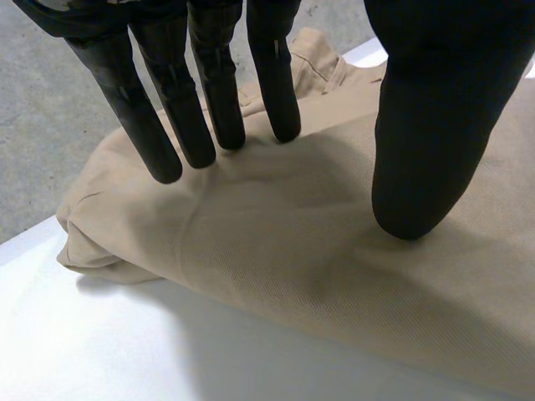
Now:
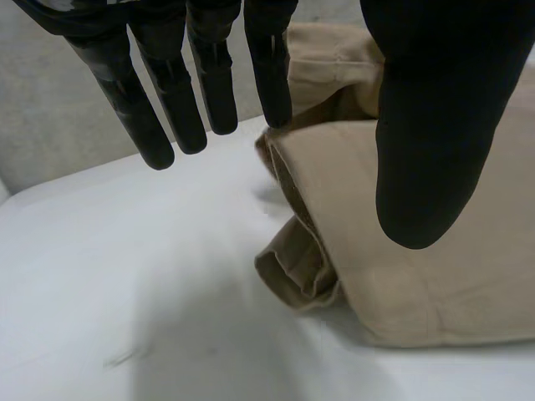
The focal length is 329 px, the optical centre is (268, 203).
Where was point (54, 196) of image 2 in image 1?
out of view
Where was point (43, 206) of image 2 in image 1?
out of view
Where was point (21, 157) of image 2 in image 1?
out of view
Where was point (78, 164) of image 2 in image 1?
out of view
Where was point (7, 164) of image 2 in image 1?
out of view
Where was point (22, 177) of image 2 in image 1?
out of view
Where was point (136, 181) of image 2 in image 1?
out of view
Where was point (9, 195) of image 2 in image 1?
out of view
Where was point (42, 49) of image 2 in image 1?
out of view
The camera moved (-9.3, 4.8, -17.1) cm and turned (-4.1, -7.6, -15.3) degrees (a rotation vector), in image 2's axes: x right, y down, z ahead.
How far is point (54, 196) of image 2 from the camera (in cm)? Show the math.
Same point in image 1: out of view, so can't triangulate
Estimated depth ≈ 53.2 cm
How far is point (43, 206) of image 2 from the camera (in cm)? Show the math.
Same point in image 1: out of view, so can't triangulate
Estimated depth ≈ 49.9 cm
